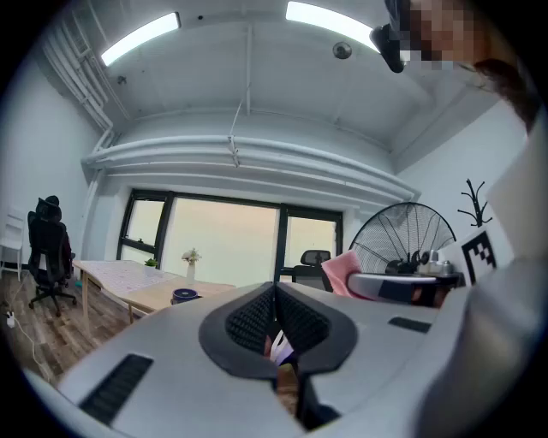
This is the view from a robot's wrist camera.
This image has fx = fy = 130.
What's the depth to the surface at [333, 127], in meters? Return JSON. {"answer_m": 1.82}
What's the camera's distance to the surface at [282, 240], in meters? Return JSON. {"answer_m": 1.69}
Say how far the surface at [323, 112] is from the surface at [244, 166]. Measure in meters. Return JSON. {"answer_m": 1.60}
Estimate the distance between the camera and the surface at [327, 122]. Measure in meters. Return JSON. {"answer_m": 1.80}
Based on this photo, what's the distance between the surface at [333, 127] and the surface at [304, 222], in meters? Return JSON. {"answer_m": 1.71}
